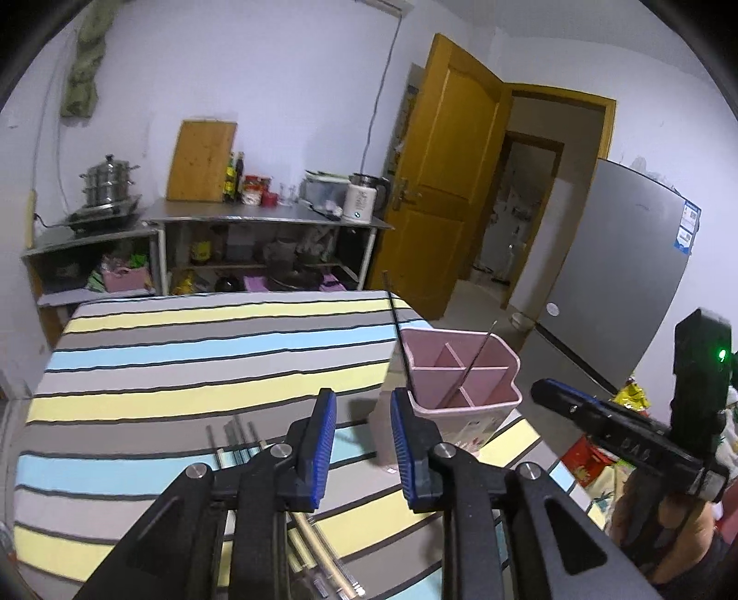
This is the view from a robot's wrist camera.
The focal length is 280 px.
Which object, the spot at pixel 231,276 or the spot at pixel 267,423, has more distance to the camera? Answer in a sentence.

Of the spot at pixel 231,276 and the spot at pixel 267,423, the camera is farther from the spot at pixel 231,276.

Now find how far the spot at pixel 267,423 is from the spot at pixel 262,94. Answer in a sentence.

As the crow flies, the spot at pixel 262,94 to the spot at pixel 267,423 is 158 cm.

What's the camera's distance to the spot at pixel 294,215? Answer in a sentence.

The spot at pixel 294,215 lies at roughly 121 cm from the camera.

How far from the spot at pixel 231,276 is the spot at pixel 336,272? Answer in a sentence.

As the crow flies, the spot at pixel 336,272 to the spot at pixel 231,276 is 63 cm.

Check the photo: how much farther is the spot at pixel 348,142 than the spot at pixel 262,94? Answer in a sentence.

Relative to the camera, the spot at pixel 348,142 is deeper than the spot at pixel 262,94 by 39 cm.

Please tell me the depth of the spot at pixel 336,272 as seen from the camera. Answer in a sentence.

The spot at pixel 336,272 sits 172 cm from the camera.

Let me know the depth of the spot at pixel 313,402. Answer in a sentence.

Relative to the camera, the spot at pixel 313,402 sits at a depth of 36 cm.

